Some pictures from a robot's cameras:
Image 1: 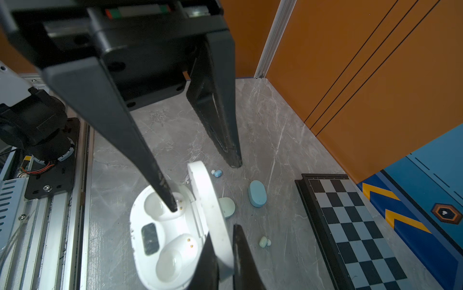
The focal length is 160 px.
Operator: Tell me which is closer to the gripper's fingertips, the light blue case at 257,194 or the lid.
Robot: The lid.
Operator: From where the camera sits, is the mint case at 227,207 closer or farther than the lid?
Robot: Farther.
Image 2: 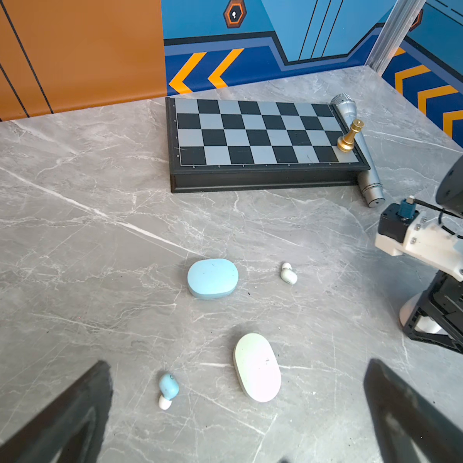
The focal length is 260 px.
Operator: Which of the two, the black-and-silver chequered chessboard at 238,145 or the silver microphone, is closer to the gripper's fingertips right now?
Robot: The black-and-silver chequered chessboard.
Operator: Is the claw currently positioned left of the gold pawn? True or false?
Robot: True.
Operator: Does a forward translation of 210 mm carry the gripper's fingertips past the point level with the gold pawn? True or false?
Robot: False.
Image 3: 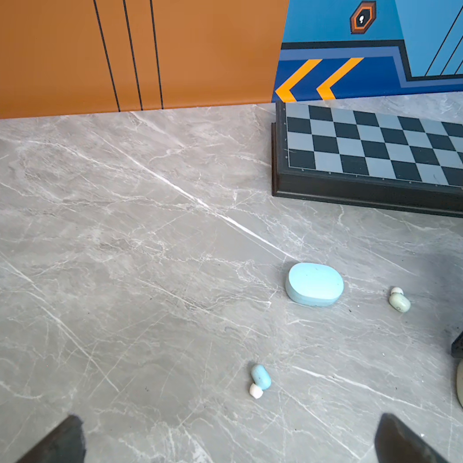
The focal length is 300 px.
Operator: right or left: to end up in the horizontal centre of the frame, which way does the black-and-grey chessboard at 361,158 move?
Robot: Left.
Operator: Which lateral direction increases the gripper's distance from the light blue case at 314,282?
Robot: Left.
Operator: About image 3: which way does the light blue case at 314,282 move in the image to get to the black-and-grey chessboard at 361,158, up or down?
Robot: Up.
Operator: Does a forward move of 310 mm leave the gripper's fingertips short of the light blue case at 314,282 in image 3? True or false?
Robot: False.
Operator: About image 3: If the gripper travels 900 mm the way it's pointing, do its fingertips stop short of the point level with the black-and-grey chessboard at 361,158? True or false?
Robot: False.
